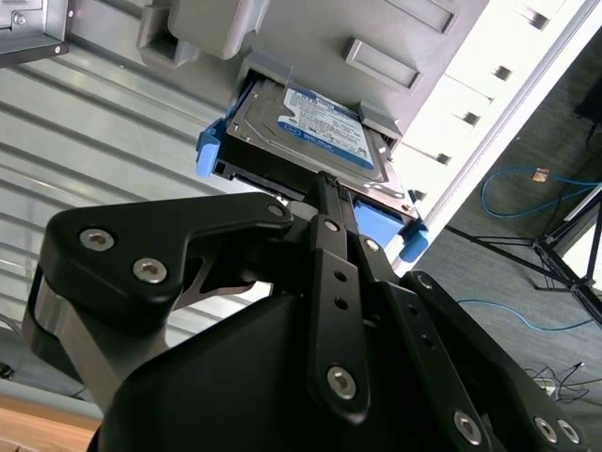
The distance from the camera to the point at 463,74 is 29.1 cm.
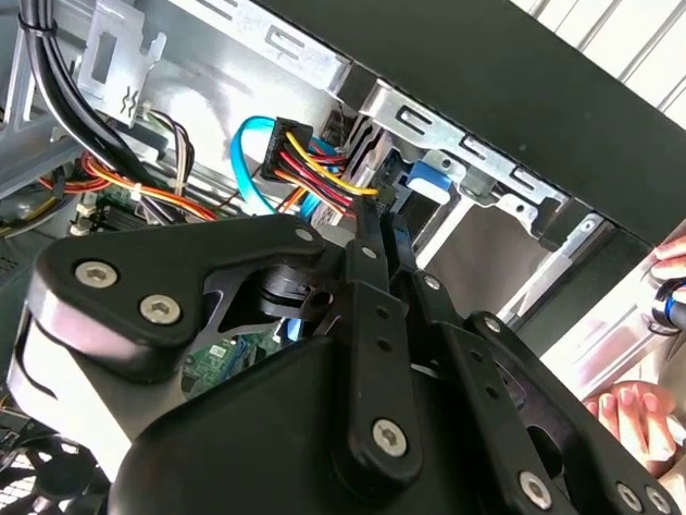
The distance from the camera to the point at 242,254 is 9.4 cm.
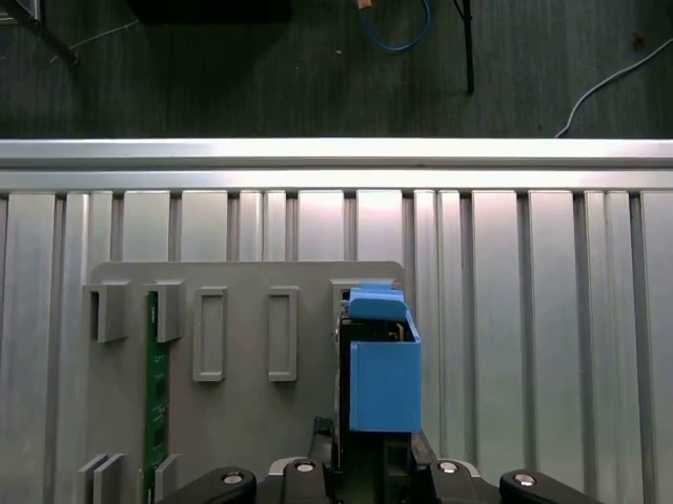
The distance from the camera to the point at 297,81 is 113.5 cm.
